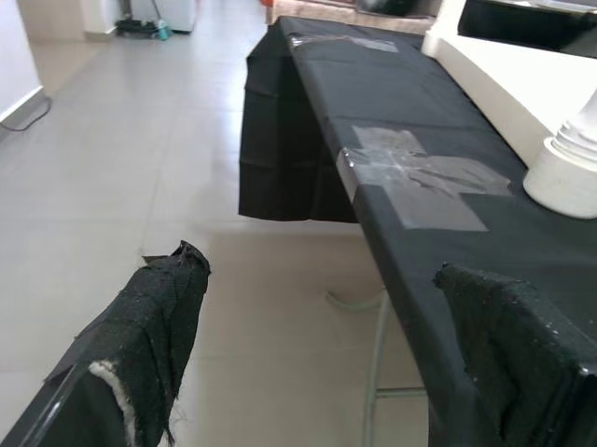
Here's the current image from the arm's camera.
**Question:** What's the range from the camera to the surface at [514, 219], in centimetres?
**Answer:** approx. 27.8 cm

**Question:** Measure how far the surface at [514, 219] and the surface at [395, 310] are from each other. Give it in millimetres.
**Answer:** approx. 135 mm

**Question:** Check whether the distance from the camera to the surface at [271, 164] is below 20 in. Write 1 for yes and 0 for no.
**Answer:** 0

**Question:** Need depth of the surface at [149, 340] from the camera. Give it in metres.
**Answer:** approx. 0.067 m

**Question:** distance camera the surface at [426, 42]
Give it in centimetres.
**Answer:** approx. 63.9 cm

